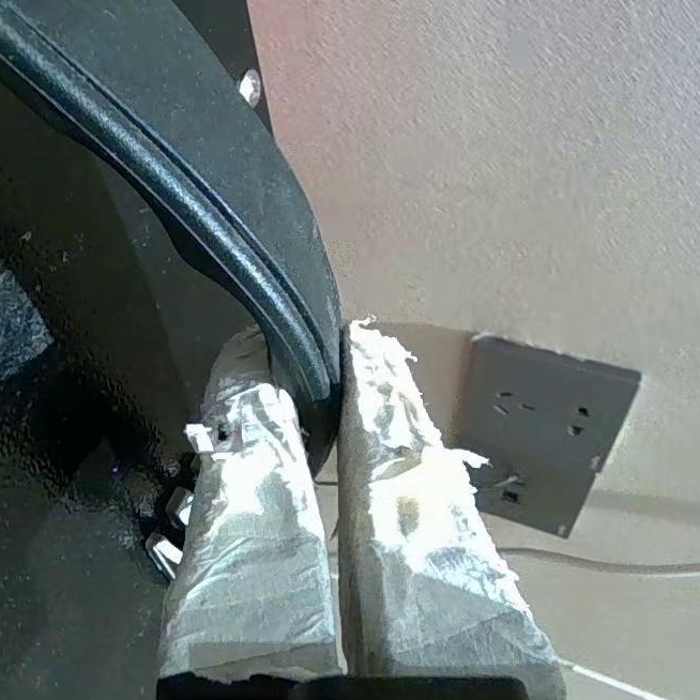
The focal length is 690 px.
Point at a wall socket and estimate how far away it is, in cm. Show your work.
Location: (546, 399)
Edge pixels: (460, 419), (607, 456)
Span in pixels = √((607 − 460)² + (456 − 419)²) = 152 px
Actual span ≈ 9.3 cm
Distance from the camera = focal length × actual span / span in pixels = 690 × 9.3 / 152 = 42.2 cm
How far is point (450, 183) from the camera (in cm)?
34.8
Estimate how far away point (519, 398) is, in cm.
42.7
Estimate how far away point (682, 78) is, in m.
0.268
